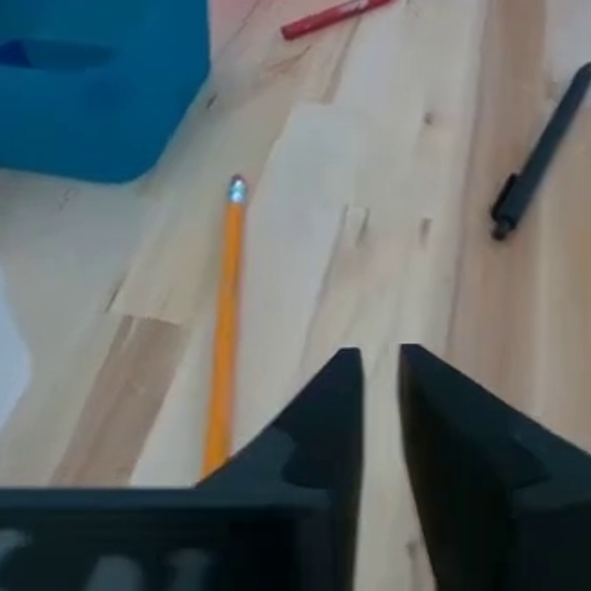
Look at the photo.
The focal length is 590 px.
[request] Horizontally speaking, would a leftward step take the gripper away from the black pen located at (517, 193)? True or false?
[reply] True.
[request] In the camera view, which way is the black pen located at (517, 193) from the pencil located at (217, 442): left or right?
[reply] right
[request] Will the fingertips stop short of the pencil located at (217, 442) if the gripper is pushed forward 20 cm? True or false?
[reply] False.
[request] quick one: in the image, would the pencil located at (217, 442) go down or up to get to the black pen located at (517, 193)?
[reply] up
